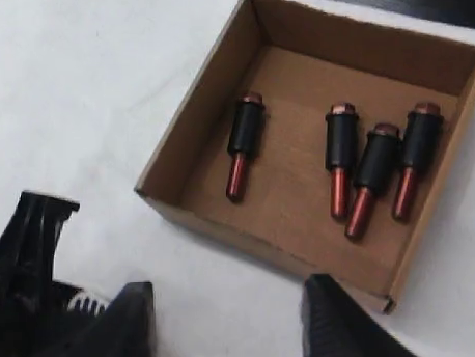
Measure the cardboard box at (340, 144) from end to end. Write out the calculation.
Real span ≈ 15.1 cm
Opposite edges: (192, 85), (442, 185)
Span in pixels = √((442 - 192)² + (185 - 85)²) = 269 px
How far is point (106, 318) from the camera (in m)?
0.097
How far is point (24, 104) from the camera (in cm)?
38.4
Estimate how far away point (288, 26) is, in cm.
34.0
